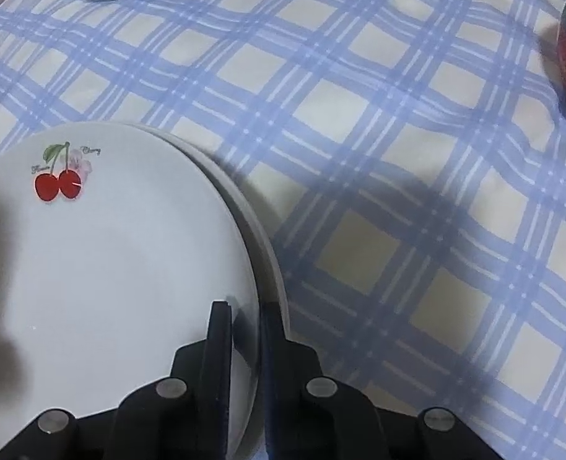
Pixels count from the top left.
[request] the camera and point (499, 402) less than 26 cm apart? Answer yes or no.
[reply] Yes.
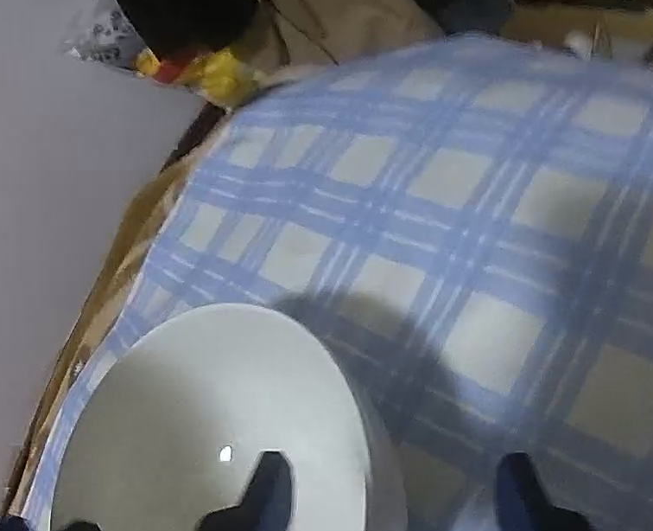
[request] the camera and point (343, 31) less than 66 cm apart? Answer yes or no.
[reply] No.
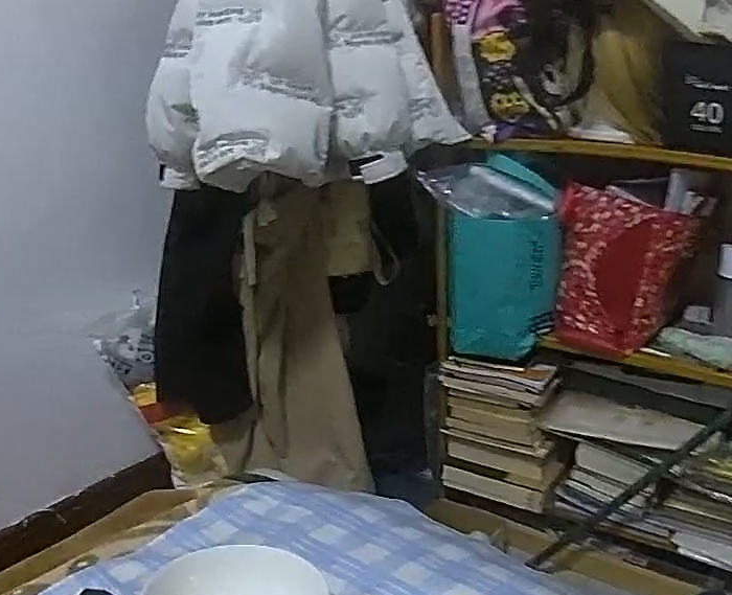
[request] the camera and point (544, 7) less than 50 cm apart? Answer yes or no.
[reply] No.
